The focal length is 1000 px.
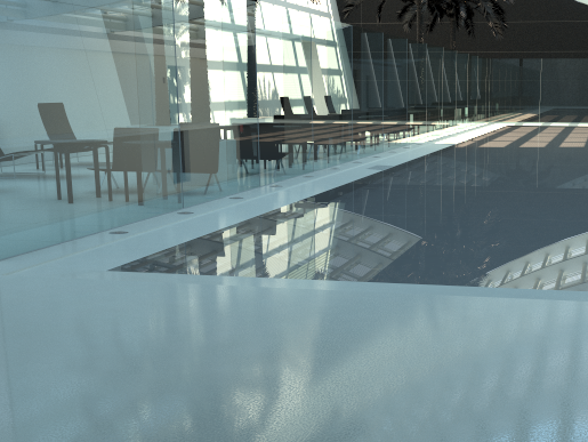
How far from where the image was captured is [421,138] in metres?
28.1

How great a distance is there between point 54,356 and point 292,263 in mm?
3474

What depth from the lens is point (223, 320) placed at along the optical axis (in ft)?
21.3

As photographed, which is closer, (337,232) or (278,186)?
(337,232)

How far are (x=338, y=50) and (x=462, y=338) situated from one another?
14.1 metres

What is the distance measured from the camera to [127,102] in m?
11.2

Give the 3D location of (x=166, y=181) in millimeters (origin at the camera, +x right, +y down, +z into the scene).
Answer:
(-1491, -448, 12127)

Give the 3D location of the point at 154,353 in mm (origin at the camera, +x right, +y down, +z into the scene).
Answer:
(-785, 753, 5694)

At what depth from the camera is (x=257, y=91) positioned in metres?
15.1

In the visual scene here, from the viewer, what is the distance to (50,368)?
543 cm

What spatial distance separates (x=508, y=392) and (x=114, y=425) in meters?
1.88

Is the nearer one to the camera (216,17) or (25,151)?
(25,151)

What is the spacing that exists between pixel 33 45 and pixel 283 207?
14.5 ft

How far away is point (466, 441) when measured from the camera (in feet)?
13.5

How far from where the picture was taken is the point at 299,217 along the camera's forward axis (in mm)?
12016

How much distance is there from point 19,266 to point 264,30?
25.2ft

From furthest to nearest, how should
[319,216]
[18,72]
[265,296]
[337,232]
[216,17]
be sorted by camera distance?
[216,17]
[319,216]
[337,232]
[18,72]
[265,296]

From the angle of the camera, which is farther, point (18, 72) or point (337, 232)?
point (337, 232)

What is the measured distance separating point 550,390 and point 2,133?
5.84 m

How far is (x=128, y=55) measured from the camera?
1122 cm

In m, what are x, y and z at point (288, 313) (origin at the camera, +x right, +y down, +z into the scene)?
(-0.04, 0.62, 6.65)

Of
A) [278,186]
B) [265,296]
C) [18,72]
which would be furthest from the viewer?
[278,186]

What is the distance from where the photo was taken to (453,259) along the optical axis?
8917 millimetres
